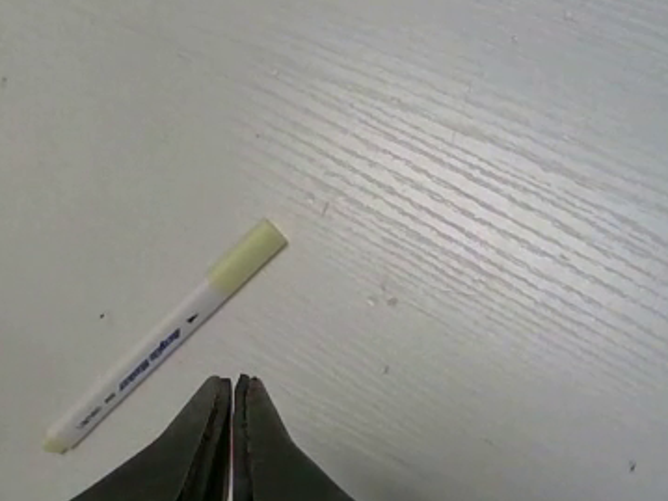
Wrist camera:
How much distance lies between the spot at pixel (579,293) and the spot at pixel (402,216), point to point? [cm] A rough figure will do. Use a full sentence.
The Euclidean distance from the spot at pixel (579,293) to the spot at pixel (402,216) measures 6 centimetres.
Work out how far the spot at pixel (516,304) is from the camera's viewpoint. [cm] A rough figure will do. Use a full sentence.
The spot at pixel (516,304) is at a depth of 24 centimetres.
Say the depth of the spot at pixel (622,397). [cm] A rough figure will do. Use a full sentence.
The spot at pixel (622,397) appears at a camera distance of 23 centimetres.
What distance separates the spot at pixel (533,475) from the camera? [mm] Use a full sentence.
From the viewpoint of this photo, the spot at pixel (533,475) is 235 millimetres away.
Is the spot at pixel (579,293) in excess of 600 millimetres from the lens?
No.
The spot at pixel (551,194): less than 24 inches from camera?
Yes.
